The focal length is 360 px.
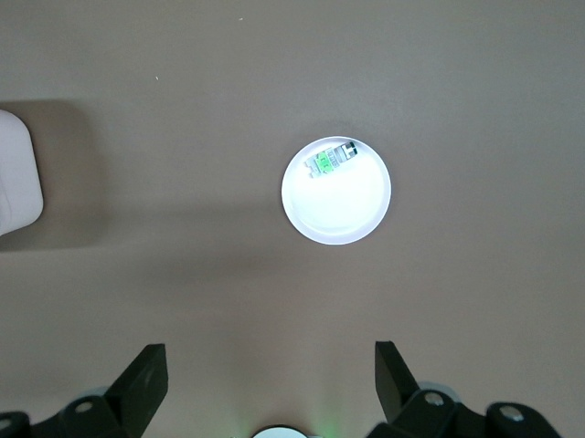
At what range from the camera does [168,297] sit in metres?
0.653

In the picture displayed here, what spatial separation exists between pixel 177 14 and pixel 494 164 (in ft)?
1.904

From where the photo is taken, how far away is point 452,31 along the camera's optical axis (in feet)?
1.840

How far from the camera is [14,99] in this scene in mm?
586

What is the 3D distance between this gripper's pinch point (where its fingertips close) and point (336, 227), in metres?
0.469

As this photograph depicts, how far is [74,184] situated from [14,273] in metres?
0.210

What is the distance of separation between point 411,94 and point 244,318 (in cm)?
49.1

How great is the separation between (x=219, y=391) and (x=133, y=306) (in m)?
0.235

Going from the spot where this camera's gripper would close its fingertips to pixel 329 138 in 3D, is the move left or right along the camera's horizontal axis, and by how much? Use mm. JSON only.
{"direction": "right", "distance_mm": 68}

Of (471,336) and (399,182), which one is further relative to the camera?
(471,336)

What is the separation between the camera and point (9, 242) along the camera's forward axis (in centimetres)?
63.4

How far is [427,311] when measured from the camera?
65.4 centimetres

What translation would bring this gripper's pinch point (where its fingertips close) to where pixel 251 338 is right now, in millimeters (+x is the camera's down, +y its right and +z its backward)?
(165, -70, -504)

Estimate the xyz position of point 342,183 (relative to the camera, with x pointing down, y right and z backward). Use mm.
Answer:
(-63, 82, -609)

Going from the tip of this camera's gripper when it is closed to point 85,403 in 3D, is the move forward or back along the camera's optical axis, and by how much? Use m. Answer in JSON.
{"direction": "back", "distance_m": 0.059}

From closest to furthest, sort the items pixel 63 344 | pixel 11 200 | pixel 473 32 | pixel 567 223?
1. pixel 11 200
2. pixel 473 32
3. pixel 567 223
4. pixel 63 344

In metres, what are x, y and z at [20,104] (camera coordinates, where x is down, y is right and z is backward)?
(-0.195, -0.460, -0.588)

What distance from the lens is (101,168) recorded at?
23.94 inches

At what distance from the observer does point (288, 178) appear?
0.601 metres

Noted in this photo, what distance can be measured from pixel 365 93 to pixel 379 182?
15.0cm

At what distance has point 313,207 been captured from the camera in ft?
2.024

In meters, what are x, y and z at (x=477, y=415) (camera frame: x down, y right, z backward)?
(0.058, 0.054, -0.104)

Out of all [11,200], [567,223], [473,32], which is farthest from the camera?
[567,223]

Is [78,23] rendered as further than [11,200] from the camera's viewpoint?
Yes

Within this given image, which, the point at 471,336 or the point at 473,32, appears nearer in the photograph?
the point at 473,32

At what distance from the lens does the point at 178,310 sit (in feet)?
2.158

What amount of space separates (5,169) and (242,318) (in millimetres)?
442
